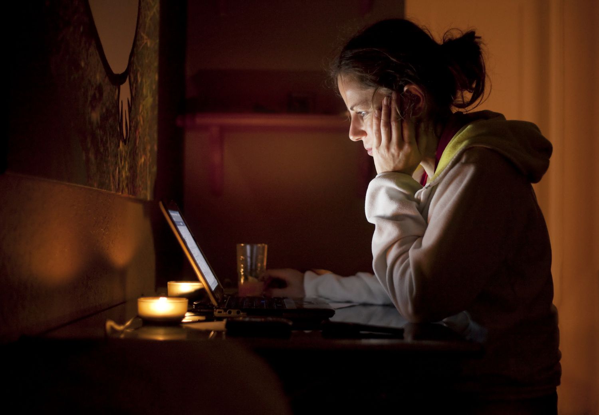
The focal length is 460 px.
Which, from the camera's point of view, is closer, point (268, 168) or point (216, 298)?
point (216, 298)

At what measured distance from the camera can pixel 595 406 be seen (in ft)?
6.88

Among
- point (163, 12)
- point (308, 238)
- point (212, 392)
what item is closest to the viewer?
point (212, 392)

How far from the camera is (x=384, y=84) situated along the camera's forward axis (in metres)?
1.12

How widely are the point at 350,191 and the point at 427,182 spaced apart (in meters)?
0.88

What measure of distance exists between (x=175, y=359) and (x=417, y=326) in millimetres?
451

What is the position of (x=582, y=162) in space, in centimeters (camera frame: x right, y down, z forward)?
(134, -21, 217)

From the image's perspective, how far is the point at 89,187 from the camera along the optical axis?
910 mm

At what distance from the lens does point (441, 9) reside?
2.23 meters

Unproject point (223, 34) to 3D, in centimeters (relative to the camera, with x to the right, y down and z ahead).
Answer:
(-34, -78, 205)

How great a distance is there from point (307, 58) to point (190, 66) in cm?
52

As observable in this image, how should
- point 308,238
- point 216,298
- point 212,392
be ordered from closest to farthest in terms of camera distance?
point 212,392, point 216,298, point 308,238

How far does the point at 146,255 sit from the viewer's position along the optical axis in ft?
4.71

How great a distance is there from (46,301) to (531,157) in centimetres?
93

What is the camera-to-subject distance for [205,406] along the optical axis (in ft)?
2.10

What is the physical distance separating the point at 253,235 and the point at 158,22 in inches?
36.3

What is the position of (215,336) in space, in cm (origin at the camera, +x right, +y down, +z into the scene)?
(-13, 20, 72)

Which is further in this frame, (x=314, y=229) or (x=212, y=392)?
(x=314, y=229)

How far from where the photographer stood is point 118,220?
1147 millimetres

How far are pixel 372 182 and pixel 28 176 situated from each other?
0.72 meters

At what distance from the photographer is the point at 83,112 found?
2.88ft

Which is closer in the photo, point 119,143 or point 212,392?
point 212,392

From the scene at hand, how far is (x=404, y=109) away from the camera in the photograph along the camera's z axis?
3.68 ft
